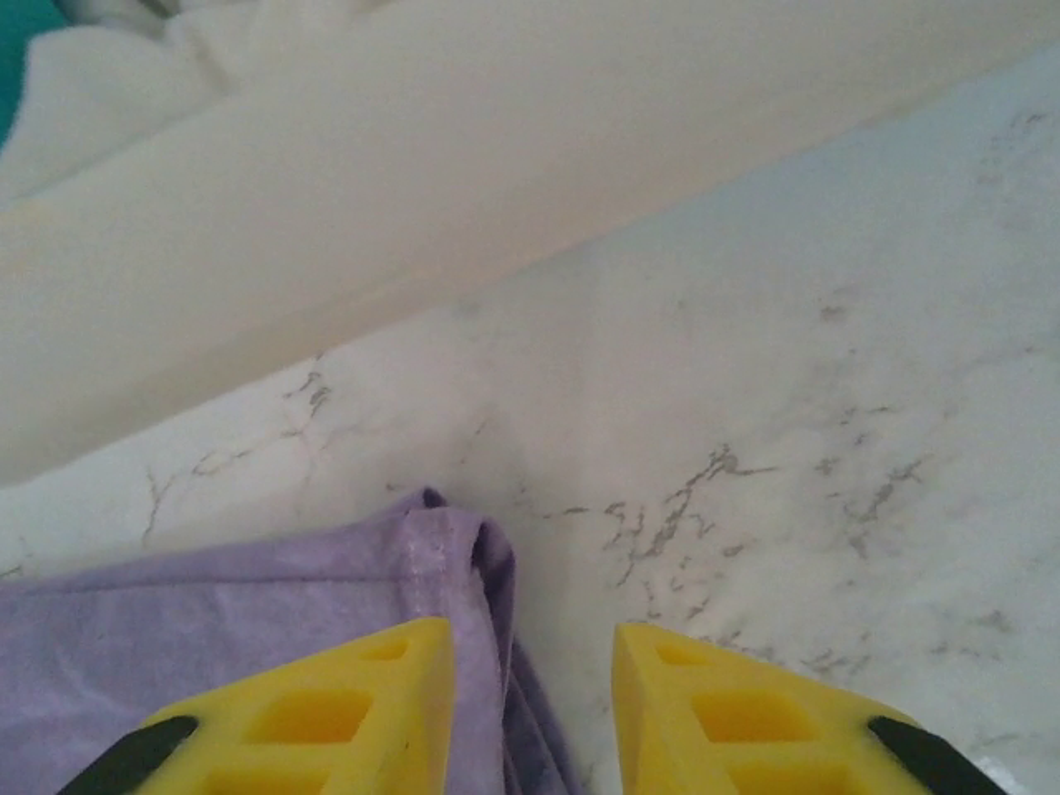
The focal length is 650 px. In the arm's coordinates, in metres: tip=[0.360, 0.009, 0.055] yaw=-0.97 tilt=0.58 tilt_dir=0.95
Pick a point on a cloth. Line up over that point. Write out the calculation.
Cloth: pixel (105, 646)
Going straight down, the gripper lands at: (579, 599)
Error right in the picture: about -0.105 m
Error up in the picture: about -0.014 m
Picture right, in the arm's axes = (cos(yaw), sin(yaw)) = (cos(-0.97), sin(-0.97)) = (0.565, -0.825)
Picture up, in the arm's axes = (-sin(yaw), cos(yaw)) = (0.825, 0.565)
Move = error right * picture right + error up * picture up = -0.105 * (0.565, -0.825) + (-0.014) * (0.825, 0.565) = (-0.071, 0.079) m
Goal = tip + move = (0.360, 0.009) + (-0.071, 0.079) = (0.289, 0.088) m
Length of the move = sqrt((-0.071)^2 + 0.079^2) = 0.106 m
Lined up before the move (within 0.02 m)? 0.106 >= 0.02, so no
